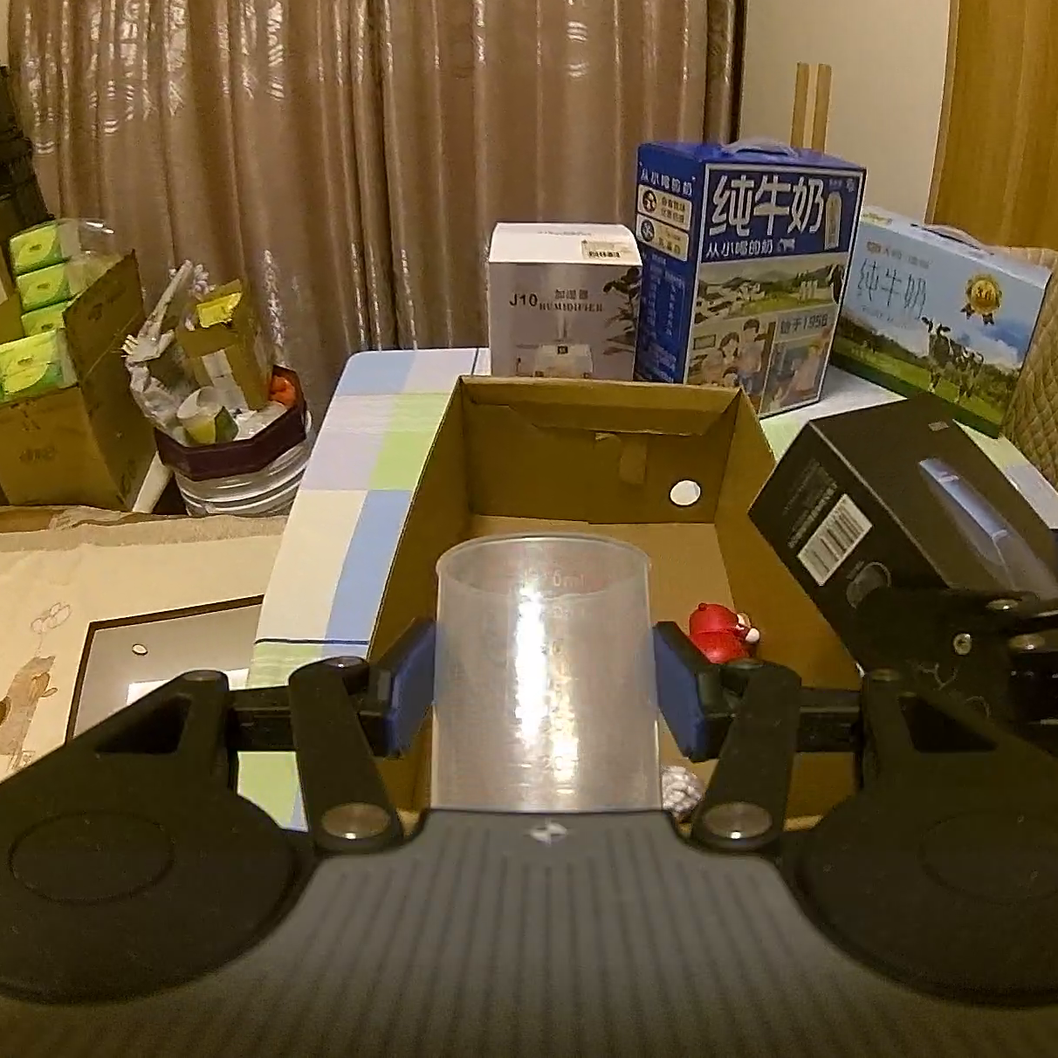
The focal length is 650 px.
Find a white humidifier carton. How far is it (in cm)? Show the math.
Pixel: (559, 298)
Edges: (487, 299), (639, 302)
Apparent size = √((639 − 487)² + (302 − 299)²) = 152 px
Real size ≈ 13.2 cm
Depth = focal length × real size / apparent size = 650 × 13.2 / 152 = 56.4 cm
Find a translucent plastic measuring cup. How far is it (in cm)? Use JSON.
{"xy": [546, 673], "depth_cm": 12.4}
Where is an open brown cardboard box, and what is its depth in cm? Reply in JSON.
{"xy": [477, 482], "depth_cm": 51.5}
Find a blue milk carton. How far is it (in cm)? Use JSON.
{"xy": [749, 271], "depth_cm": 55.2}
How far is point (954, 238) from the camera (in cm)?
64.1
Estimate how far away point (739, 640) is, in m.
0.386
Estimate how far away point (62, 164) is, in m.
1.240
